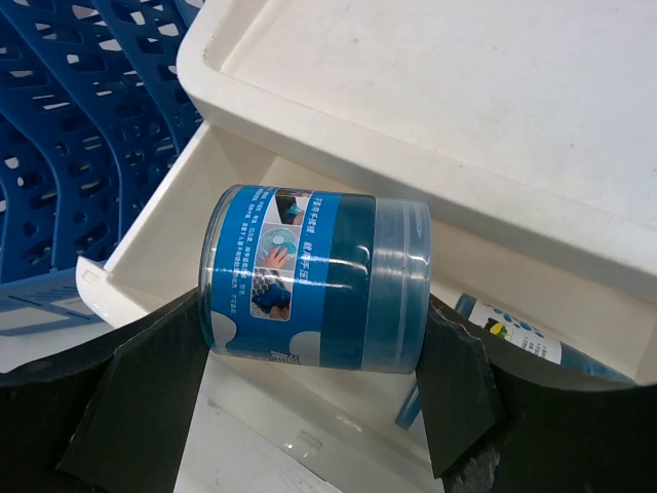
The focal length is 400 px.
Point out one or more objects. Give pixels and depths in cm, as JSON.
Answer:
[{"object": "printed label", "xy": [314, 282], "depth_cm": 11.3}]

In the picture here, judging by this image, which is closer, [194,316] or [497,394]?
[497,394]

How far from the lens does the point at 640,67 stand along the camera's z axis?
15.5 centimetres

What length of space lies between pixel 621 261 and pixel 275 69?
15.9cm

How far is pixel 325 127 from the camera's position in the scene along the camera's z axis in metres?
0.162

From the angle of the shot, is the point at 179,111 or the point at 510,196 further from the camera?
the point at 179,111

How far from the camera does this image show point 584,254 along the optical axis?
0.426 ft

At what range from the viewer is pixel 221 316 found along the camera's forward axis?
0.389 ft

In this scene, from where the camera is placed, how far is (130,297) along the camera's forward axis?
0.590 ft

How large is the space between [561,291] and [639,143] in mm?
86

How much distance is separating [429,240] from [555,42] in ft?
0.373

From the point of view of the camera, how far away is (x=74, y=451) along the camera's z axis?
6.8cm

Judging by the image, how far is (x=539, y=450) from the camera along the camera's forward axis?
60 millimetres

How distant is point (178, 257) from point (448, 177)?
0.477ft

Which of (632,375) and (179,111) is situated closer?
(632,375)

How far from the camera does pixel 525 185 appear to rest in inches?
5.52

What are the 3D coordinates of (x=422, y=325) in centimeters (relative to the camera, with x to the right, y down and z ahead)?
(2.7, 2.1, 11.6)

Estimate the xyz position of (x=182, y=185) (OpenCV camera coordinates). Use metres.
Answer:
(-0.072, -0.033, 0.198)
